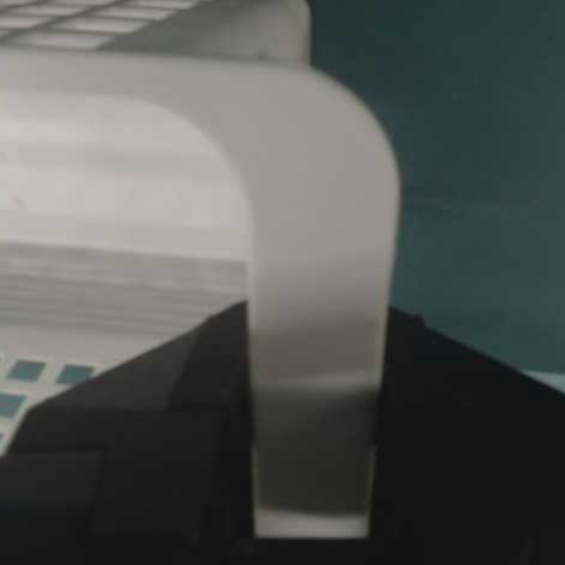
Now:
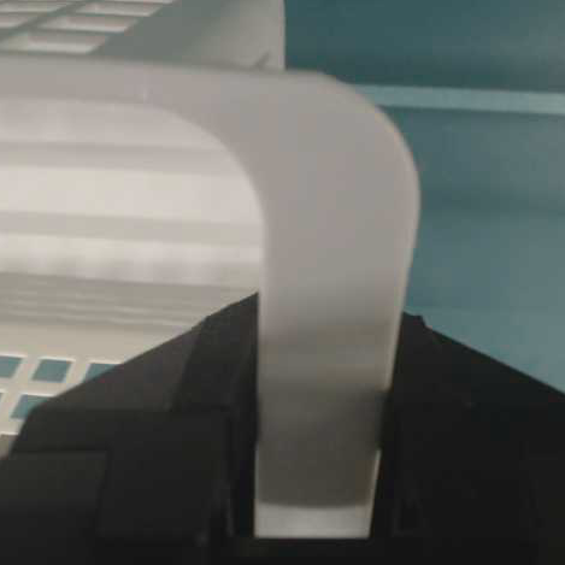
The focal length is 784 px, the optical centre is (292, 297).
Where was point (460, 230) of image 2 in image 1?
out of view
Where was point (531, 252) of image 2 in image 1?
out of view
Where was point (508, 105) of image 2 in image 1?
out of view
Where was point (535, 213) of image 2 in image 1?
out of view
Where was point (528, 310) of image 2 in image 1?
out of view
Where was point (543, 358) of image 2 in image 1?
out of view
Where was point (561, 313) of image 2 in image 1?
out of view
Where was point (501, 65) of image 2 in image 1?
out of view
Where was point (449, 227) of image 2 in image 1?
out of view
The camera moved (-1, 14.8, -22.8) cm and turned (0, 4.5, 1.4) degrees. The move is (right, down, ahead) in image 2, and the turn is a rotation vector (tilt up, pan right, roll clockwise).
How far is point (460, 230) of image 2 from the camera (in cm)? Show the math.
Match in image 1: out of view, so can't triangulate
Depth by eye: about 51.8 cm
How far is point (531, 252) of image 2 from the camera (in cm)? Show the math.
Match in image 1: out of view, so can't triangulate
Depth by eye: about 52.3 cm
